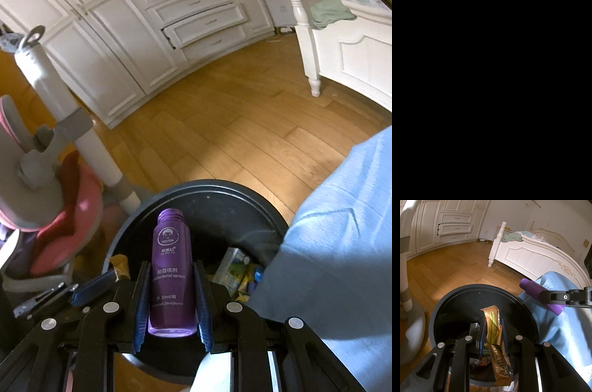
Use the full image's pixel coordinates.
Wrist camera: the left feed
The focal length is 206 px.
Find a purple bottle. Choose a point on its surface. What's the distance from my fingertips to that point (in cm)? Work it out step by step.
Where the fingertips would meet: at (171, 276), depth ≈ 12.9 cm
Purple bottle: at (170, 274), depth ≈ 11.0 cm
Ahead = object depth − fingertip depth = 11.0 − 12.9 = -1.9 cm
Right of the fingertips ≈ 0.0 cm
Down from the fingertips ≈ -0.7 cm
Straight-line distance = √(ahead² + right² + down²) = √((-1.9)² + 0.0² + (-0.7)²) = 2.0 cm
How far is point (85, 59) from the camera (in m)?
1.123
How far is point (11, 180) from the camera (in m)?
0.384
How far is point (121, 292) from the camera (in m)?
0.096
